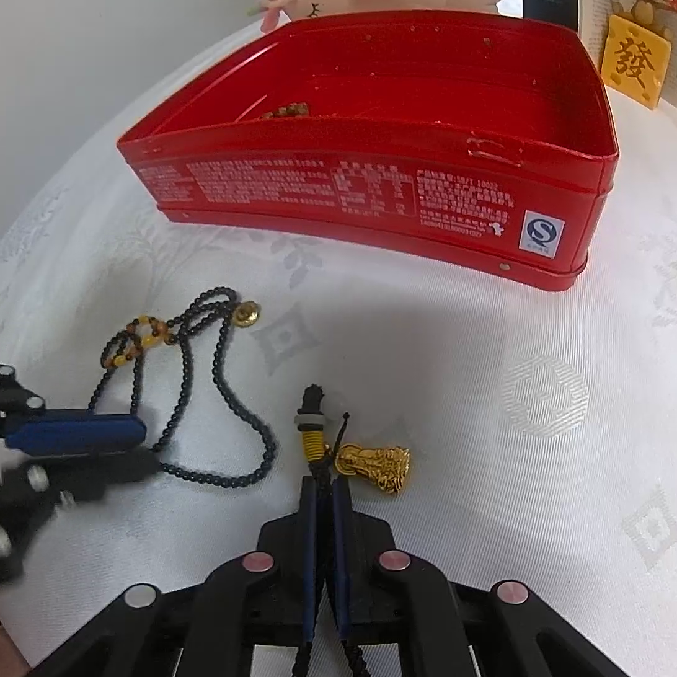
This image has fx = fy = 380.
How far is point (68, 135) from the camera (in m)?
0.39
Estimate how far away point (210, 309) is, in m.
0.17
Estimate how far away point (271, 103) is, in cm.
25.9
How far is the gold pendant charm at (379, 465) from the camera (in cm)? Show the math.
Real size: about 2.5 cm
Edges: (337, 453), (408, 474)
Size in pixels = sqrt((408 - 337)^2 + (474 - 453)^2) = 74 px
Depth = focal length * real size / size in pixels = 380 * 2.5 / 74 = 12.8 cm
